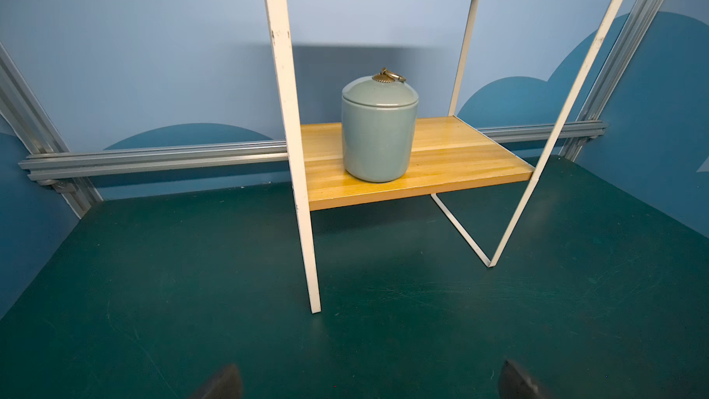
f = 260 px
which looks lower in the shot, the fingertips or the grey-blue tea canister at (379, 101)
the fingertips
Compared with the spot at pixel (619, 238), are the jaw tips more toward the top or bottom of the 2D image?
bottom
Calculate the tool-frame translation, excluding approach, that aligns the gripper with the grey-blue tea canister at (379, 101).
right by 0.009 metres, up by 0.071 metres
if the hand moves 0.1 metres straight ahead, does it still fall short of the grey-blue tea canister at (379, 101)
yes
